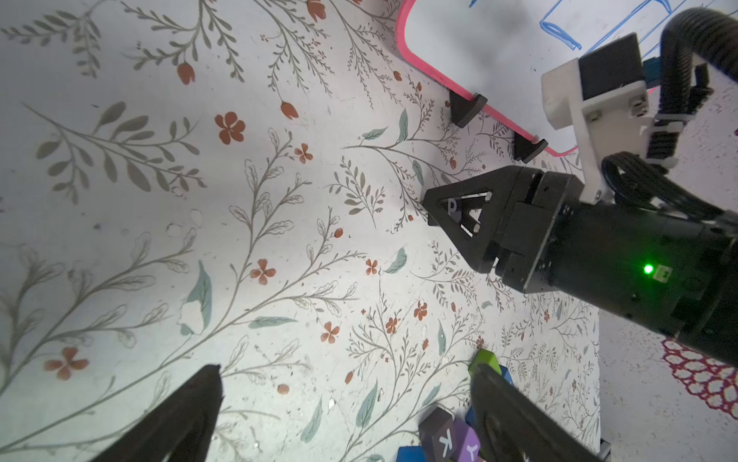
Input: How much larger is the depth of the spot at pixel column 400, row 328 than that of the spot at pixel column 539, row 195?
A) 30 mm B) 64 mm C) 139 mm D) 299 mm
Output: B)
Input: 300 mm: is the spot at pixel column 532, row 323 farther than that from the camera?
A) No B) Yes
Output: B)
Input: What is the depth value of the spot at pixel column 445, row 169?
A) 267 mm B) 536 mm
Output: A)
